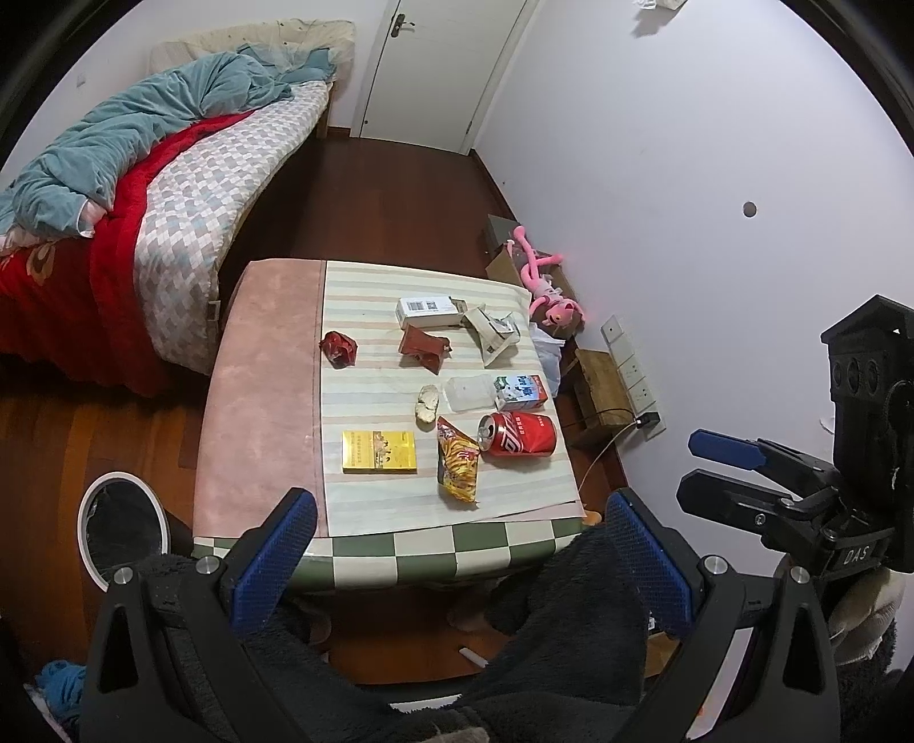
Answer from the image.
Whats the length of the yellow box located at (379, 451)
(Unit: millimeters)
Roughly 101 millimeters at its longest.
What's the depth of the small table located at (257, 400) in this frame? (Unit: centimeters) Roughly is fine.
Estimated at 44 centimeters.
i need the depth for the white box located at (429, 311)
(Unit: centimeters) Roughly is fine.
Looks like 60 centimeters.
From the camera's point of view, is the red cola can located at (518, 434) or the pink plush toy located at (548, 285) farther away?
The pink plush toy, by depth.
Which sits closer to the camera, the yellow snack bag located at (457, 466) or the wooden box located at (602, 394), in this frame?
The yellow snack bag sits closer.
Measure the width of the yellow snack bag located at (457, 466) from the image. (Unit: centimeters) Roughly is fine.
6 centimeters wide.
